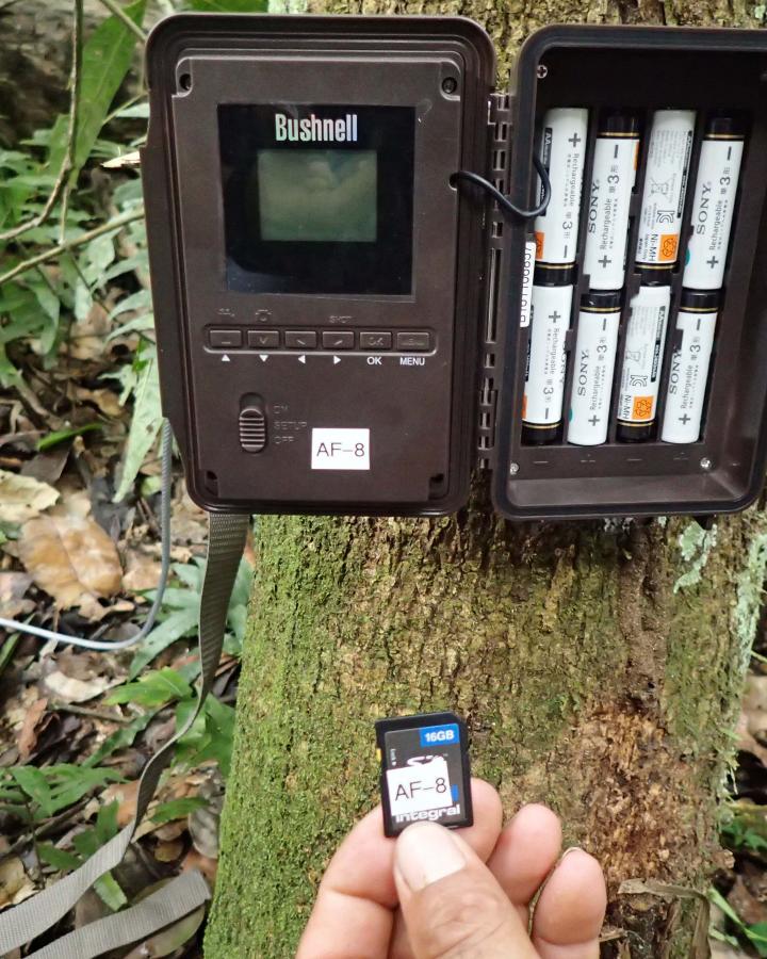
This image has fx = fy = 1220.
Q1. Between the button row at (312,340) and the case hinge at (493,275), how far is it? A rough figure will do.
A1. 0.05 m.

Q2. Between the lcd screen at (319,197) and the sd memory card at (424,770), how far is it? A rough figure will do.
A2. 0.16 m.

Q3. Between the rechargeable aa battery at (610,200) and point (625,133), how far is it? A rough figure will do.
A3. 0.02 m.

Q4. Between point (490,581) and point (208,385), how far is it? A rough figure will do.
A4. 0.10 m.

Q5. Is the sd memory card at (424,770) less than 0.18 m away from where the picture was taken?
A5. Nope.

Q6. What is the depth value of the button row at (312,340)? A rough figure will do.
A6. 0.34 m.

